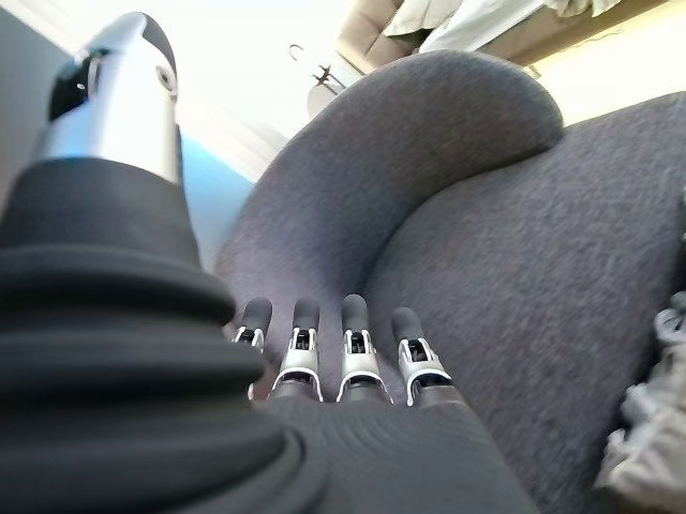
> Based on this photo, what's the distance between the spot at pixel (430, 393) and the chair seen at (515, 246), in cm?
49.2 centimetres.
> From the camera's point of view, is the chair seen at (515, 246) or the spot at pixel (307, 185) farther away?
The spot at pixel (307, 185).
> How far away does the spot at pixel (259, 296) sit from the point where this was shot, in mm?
651 millimetres.
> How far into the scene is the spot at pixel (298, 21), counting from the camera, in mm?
1878 millimetres.
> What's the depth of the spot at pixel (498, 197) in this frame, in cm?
61.9 centimetres.
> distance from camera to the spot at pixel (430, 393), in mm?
101 millimetres.
